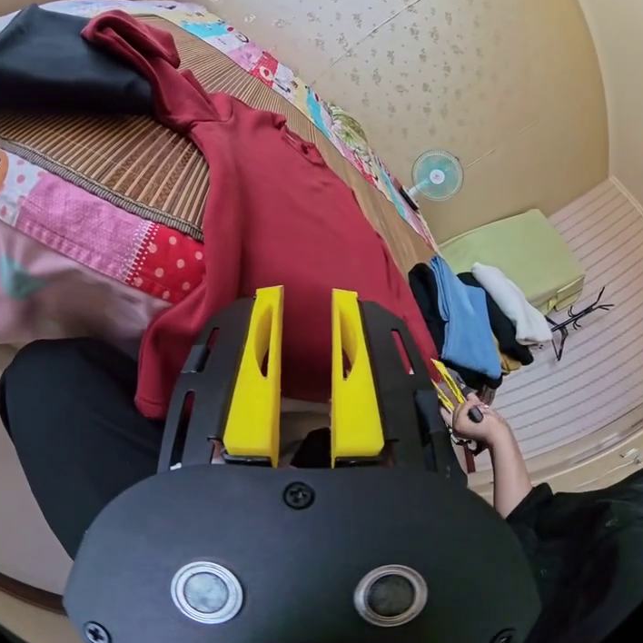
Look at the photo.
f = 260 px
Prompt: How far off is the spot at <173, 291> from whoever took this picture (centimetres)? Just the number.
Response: 20.9

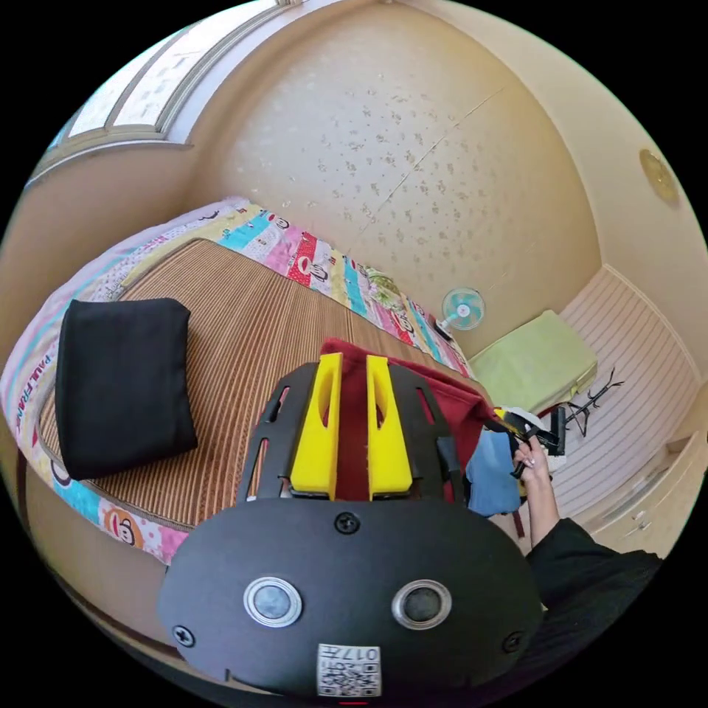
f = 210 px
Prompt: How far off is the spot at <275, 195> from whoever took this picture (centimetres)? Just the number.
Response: 110.9

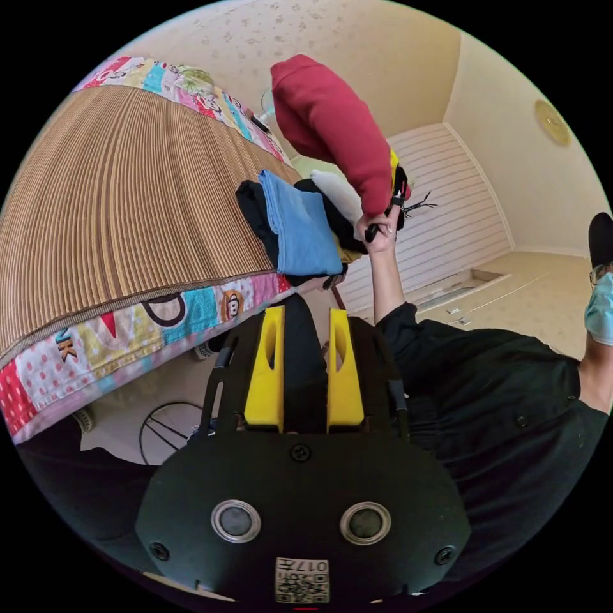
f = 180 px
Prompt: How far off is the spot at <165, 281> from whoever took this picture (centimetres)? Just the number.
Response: 23.1

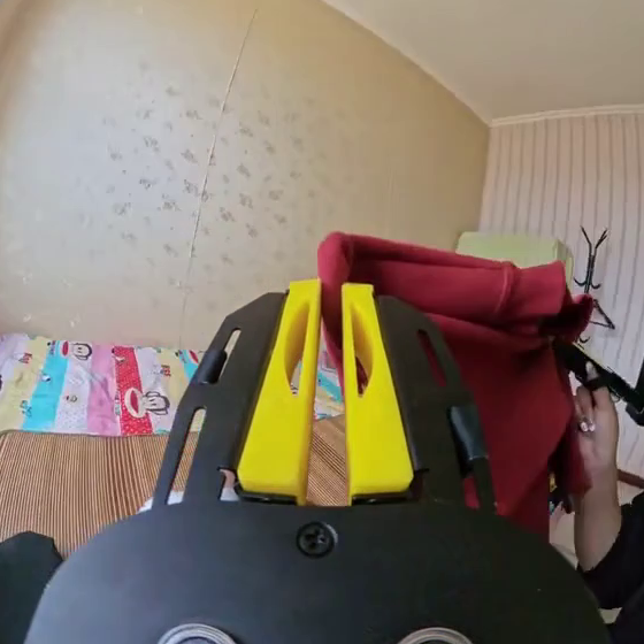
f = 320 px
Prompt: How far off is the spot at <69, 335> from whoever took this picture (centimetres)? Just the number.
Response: 141.8

